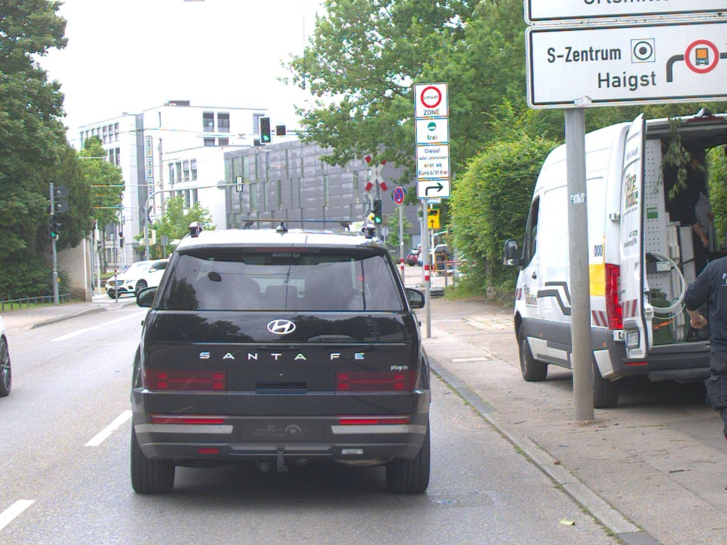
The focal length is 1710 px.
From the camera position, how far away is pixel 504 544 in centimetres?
923

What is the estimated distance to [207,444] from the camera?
9.81 m

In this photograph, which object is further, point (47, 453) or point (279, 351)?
point (47, 453)

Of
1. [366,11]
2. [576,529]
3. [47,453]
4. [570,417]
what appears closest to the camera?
[576,529]

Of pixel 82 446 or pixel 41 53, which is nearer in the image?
pixel 82 446

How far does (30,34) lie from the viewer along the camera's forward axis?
50.5m

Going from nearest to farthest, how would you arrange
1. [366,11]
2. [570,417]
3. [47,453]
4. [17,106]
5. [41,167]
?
[47,453] → [570,417] → [17,106] → [366,11] → [41,167]

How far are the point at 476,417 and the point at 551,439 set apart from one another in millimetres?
2488

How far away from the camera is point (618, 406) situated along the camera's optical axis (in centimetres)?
1503

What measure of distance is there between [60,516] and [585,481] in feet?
11.8

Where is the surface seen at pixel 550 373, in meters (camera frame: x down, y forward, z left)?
(1.12, 19.23, -2.10)

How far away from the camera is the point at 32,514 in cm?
1008

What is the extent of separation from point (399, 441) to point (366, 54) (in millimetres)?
46997

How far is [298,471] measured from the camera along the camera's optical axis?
10540 mm

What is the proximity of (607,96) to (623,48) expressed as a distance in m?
0.42

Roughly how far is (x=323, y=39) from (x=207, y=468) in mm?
47663

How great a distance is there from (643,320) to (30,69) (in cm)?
3939

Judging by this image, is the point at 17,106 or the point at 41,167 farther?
the point at 41,167

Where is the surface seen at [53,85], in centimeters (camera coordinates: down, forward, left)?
(-557, 5093, 929)

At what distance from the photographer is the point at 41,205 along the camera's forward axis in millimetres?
51332

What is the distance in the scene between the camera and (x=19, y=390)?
62.3 feet

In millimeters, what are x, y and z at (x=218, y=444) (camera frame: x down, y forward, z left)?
(983, 9793, 831)

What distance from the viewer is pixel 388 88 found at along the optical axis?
54.0 m
